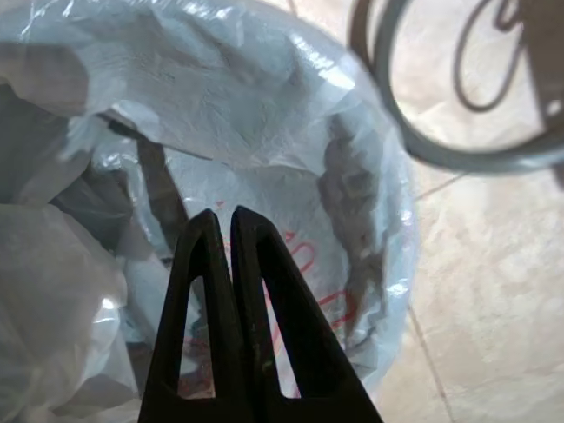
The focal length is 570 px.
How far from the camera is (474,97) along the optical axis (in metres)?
0.574

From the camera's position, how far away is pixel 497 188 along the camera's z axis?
60.0cm

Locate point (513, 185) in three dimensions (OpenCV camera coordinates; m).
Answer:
(0.220, -0.024, 0.604)

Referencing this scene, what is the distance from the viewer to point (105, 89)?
271 millimetres

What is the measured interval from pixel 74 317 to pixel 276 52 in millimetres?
189

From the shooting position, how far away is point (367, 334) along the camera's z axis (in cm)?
26.7

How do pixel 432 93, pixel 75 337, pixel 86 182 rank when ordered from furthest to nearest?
pixel 432 93 → pixel 86 182 → pixel 75 337

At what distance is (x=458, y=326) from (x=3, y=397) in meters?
0.479

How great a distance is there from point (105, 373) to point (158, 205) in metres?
0.126

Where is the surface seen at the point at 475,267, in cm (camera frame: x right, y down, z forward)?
(19.1, 5.8, 61.1)

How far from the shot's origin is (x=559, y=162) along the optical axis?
24.16 inches

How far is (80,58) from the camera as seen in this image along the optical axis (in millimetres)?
238

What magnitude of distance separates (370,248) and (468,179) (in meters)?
0.359

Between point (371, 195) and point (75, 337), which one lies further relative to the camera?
point (75, 337)

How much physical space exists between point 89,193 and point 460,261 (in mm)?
386

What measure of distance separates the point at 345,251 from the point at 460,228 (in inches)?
13.81

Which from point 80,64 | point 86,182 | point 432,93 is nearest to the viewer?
point 80,64

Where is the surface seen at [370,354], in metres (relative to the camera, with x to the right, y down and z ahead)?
(0.039, 0.065, 0.263)

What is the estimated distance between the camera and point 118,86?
10.69 inches

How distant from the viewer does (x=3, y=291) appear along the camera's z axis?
288mm

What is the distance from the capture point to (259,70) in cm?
23.8

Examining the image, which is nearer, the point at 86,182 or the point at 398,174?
the point at 398,174

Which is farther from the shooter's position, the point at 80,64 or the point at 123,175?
the point at 123,175
